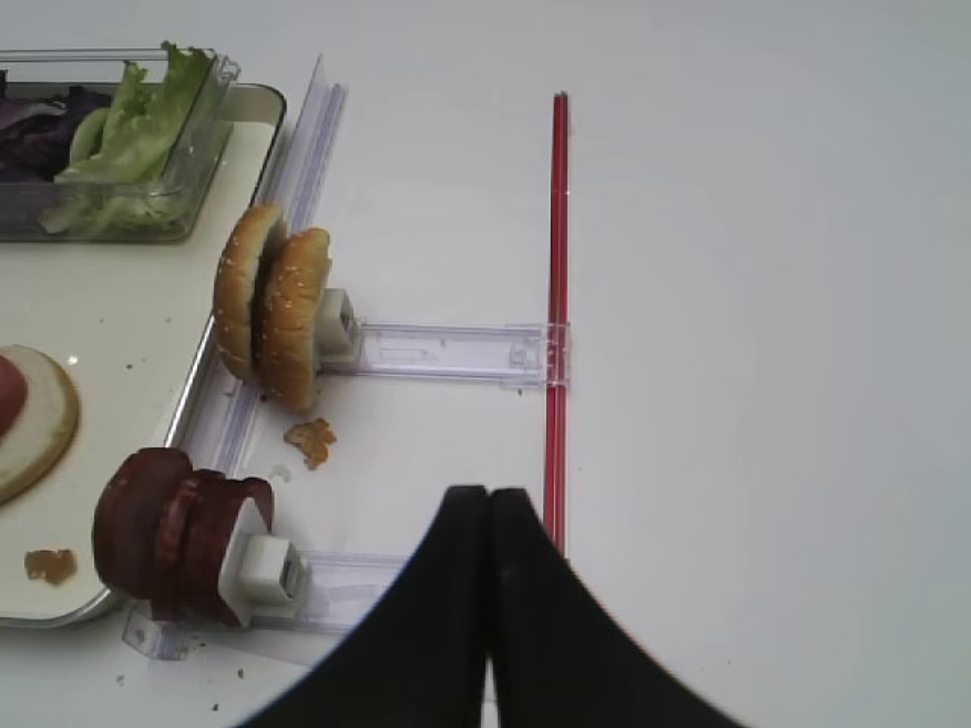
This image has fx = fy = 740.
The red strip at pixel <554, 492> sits 23 cm from the gripper's fingertips.
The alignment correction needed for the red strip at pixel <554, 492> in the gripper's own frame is 3 cm right and 12 cm down.
